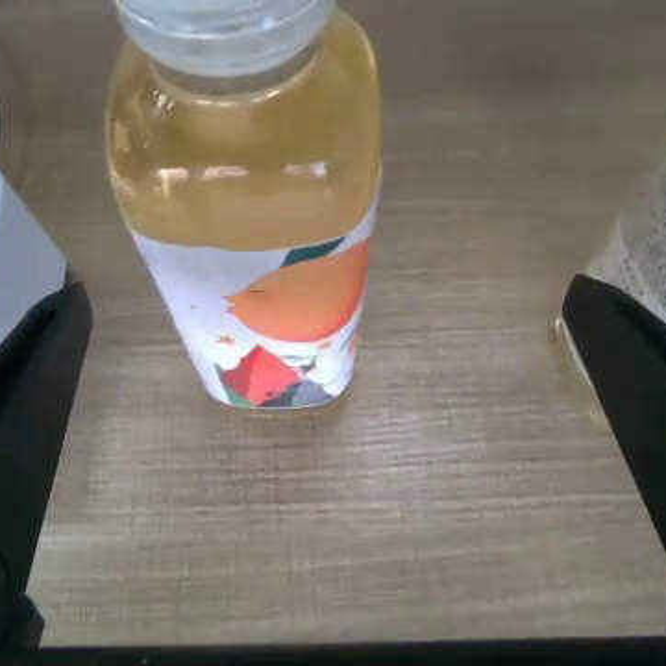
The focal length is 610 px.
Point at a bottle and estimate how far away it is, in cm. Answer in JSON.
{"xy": [245, 165], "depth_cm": 12.3}
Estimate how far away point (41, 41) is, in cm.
35.1
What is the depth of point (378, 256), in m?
0.283
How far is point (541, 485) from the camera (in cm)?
23.2
